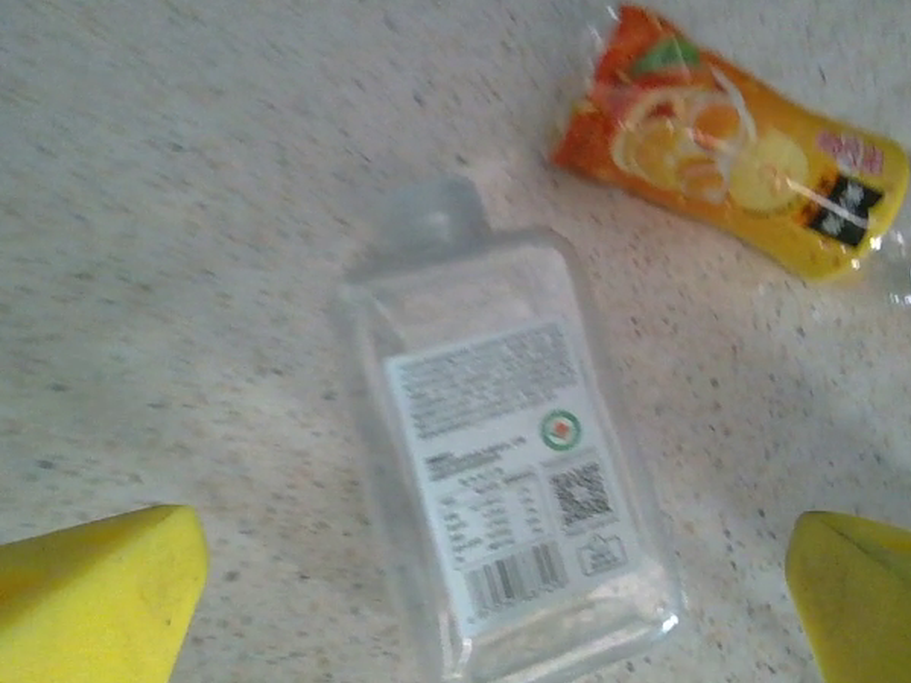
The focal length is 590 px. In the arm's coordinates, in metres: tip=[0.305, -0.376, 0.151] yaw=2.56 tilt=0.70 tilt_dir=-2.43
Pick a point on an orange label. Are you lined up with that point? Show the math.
Orange label: pixel (674, 125)
Where the gripper would land if lowered vertically: (431, 492)
Error right in the image ≈ 0.081 m
Error up in the image ≈ 0.124 m
Image right, in the arm's axes = (cos(yaw), sin(yaw)) = (cos(2.56), sin(2.56)) = (-0.836, 0.549)
Image up, in the arm's axes = (-sin(yaw), cos(yaw)) = (-0.549, -0.836)
Move = error right · image right + error up · image up = 0.081 · (-0.836, 0.549) + 0.124 · (-0.549, -0.836) = (-0.136, -0.059) m
Goal = tip + move = (0.305, -0.376) + (-0.136, -0.059) = (0.169, -0.435) m
Length of the move = √((-0.136)² + (-0.059)²) = 0.148 m
Lined up (within 0.02 m)? 0.148 ≥ 0.02, so no
